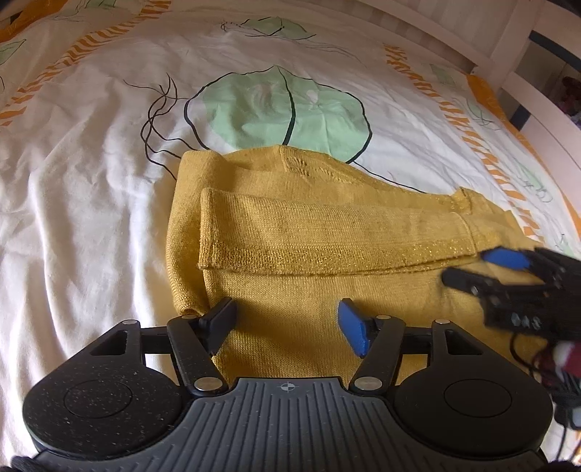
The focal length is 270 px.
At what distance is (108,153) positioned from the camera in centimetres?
18.9

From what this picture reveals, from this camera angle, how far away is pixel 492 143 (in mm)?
463

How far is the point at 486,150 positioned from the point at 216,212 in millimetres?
566

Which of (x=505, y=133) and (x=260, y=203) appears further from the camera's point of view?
(x=505, y=133)

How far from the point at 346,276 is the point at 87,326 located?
157 mm

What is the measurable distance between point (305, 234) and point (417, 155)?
224mm

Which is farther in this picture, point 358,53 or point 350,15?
point 350,15

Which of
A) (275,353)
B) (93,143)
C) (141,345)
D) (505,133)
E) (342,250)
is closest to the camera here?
(141,345)

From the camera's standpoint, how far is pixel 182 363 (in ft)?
0.220

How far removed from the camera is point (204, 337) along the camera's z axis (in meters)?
0.098

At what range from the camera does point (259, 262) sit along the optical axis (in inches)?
5.98

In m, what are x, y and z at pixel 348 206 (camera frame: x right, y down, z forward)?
(0.044, -0.026, 0.189)

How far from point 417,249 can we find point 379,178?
10.4 centimetres

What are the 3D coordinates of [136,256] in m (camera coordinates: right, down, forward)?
(-0.092, 0.009, 0.147)

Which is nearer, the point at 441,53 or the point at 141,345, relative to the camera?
the point at 141,345

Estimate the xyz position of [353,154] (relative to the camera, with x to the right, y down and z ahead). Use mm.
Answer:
(70, -94, 271)

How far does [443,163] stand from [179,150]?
0.332 meters

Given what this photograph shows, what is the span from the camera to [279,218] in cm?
16.7

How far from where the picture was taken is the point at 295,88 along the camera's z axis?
1.136 feet

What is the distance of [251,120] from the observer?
272 millimetres

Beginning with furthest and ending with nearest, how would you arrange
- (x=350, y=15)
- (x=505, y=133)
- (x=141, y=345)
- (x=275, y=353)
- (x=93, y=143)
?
1. (x=350, y=15)
2. (x=505, y=133)
3. (x=93, y=143)
4. (x=275, y=353)
5. (x=141, y=345)

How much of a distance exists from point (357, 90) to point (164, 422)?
467 mm

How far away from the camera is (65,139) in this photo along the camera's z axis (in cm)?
17.8
